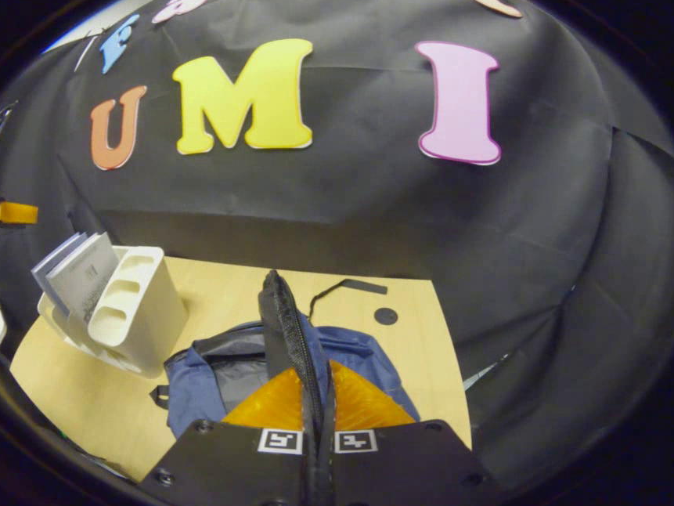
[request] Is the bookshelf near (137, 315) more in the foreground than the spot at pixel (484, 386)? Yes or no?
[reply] yes
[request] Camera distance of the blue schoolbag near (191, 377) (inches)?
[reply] Estimated at 13.5 in.
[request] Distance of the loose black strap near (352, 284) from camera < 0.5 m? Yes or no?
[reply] no
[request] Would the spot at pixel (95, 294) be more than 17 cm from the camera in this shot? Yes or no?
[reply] yes
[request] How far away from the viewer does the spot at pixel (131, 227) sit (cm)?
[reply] Around 67.4 cm.
